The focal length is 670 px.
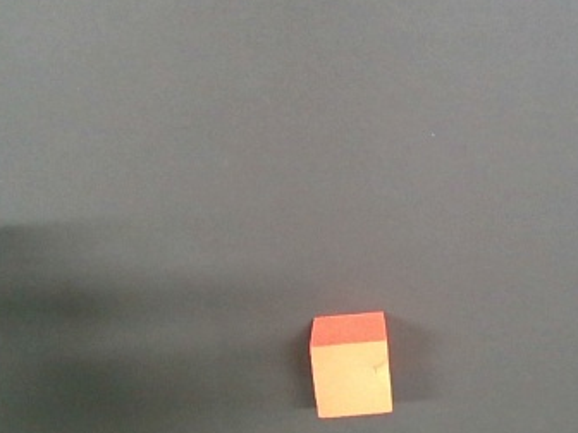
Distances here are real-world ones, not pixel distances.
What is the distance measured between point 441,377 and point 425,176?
0.178 m

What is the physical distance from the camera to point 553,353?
0.553 metres

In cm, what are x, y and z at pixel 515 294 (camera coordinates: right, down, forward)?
(19.0, 6.6, 54.3)

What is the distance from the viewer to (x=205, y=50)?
51.9cm

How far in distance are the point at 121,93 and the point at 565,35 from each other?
0.345m

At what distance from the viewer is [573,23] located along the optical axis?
0.489 meters

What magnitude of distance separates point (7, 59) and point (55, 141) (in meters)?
0.071

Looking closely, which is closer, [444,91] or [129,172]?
[444,91]

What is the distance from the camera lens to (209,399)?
1.937 ft

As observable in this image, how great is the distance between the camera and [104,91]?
0.534 metres

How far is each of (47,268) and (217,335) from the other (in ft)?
0.501

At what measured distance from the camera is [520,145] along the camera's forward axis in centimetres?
51.4

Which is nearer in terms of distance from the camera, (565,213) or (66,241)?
(565,213)

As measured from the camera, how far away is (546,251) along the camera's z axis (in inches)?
20.97

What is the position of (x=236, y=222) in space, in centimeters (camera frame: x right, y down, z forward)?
(-4.2, 0.5, 55.0)

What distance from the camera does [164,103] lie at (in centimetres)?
53.1

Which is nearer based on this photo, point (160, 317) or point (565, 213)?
point (565, 213)

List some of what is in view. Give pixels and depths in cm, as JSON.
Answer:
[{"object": "orange block", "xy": [351, 368], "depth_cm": 51.5}]
